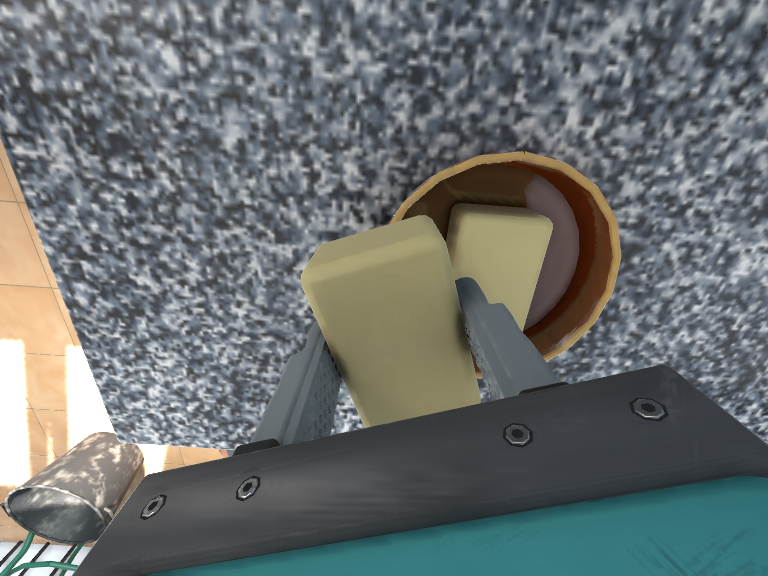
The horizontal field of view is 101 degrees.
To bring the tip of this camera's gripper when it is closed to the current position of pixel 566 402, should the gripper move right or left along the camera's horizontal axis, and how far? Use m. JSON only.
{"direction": "right", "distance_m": 0.026}

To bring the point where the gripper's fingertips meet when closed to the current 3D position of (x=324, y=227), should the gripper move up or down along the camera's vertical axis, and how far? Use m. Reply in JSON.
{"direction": "up", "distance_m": 0.056}

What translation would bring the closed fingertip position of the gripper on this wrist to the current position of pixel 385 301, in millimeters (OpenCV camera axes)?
(-6, -8, -37)

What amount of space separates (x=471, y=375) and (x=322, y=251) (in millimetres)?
79

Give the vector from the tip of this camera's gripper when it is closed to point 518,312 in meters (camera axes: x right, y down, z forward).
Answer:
(0.080, 0.003, 0.052)

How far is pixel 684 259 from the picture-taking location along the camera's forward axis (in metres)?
0.23

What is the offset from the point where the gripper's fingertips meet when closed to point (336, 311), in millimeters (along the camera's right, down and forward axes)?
(-24, -4, -35)

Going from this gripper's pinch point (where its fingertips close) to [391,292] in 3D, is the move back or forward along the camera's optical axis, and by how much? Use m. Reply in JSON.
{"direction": "back", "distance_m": 0.039}

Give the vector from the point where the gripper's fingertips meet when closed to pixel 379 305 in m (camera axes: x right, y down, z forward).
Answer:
(-0.008, -0.006, -0.036)

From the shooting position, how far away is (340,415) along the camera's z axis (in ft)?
1.00

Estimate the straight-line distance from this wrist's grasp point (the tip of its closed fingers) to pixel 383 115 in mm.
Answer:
129

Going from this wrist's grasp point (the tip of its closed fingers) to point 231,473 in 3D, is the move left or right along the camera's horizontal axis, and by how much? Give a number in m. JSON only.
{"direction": "left", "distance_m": 0.037}

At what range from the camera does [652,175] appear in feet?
0.69

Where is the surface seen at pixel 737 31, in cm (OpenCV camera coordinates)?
(19.8, -14.4, 17.8)

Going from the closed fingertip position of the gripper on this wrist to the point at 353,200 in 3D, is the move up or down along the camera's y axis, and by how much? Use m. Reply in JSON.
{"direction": "up", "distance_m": 0.073}

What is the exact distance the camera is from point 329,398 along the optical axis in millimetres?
117

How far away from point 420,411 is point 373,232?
7.9cm

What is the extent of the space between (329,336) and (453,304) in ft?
0.16

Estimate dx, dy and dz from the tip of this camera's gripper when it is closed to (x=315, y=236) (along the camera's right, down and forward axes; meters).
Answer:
(-0.056, -0.050, 0.079)

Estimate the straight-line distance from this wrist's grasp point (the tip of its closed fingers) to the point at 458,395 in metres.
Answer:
0.04
